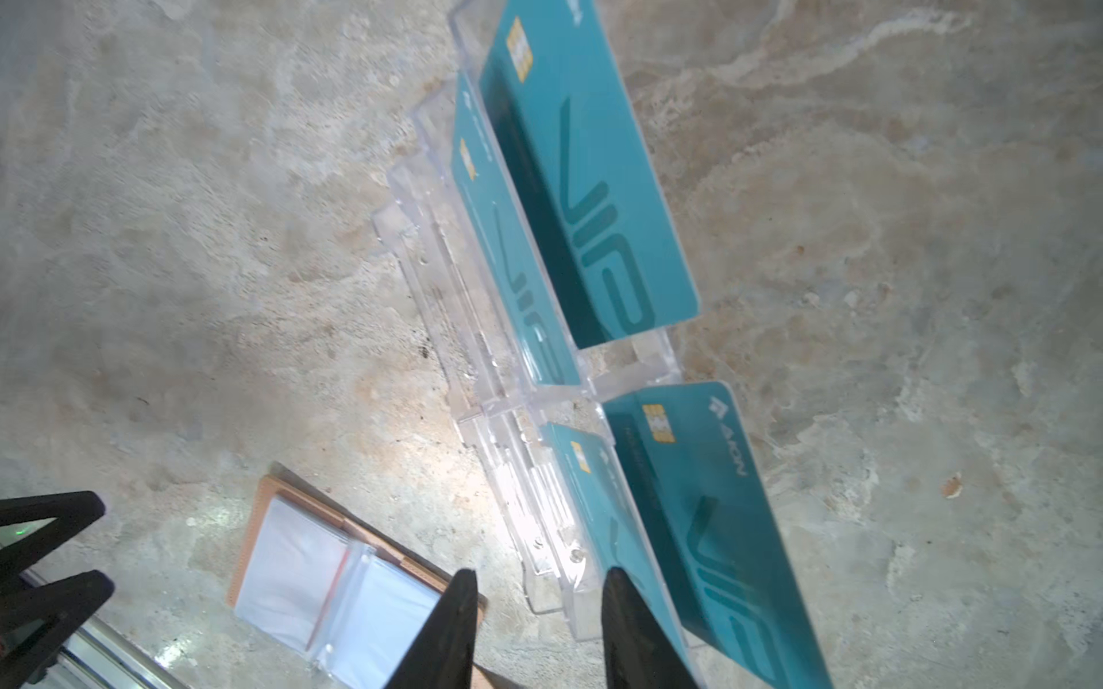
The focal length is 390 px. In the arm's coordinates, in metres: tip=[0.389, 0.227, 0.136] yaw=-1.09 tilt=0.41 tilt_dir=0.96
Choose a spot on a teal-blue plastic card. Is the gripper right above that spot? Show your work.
Teal-blue plastic card: pixel (477, 166)
Where the gripper would land: (571, 445)
Error right in the image ≈ -0.023 m
Error up in the image ≈ 0.108 m
Image right, in the arm's axes = (cos(yaw), sin(yaw)) = (cos(-1.09), sin(-1.09)) = (0.462, -0.887)
Image up, in the arm's axes = (-sin(yaw), cos(yaw)) = (0.887, 0.462)
Move = error right × image right + error up × image up = -0.023 × (0.462, -0.887) + 0.108 × (0.887, 0.462) = (0.085, 0.070) m
Goal = tip + move = (0.389, 0.227) + (0.085, 0.070) = (0.474, 0.297) m
Distance to move = √(0.085² + 0.070²) = 0.110 m
Lined up (within 0.02 m)? 0.110 ≥ 0.02, so no
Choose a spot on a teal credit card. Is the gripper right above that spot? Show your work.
Teal credit card: pixel (549, 82)
Where the gripper would land: (571, 445)
Error right in the image ≈ 0.002 m
Error up in the image ≈ 0.117 m
Image right, in the arm's axes = (cos(yaw), sin(yaw)) = (cos(-1.09), sin(-1.09)) = (0.462, -0.887)
Image up, in the arm's axes = (-sin(yaw), cos(yaw)) = (0.887, 0.462)
Move = error right × image right + error up × image up = 0.002 × (0.462, -0.887) + 0.117 × (0.887, 0.462) = (0.105, 0.052) m
Goal = tip + move = (0.389, 0.227) + (0.105, 0.052) = (0.494, 0.279) m
Distance to move = √(0.105² + 0.052²) = 0.117 m
Lined up (within 0.02 m)? 0.117 ≥ 0.02, so no
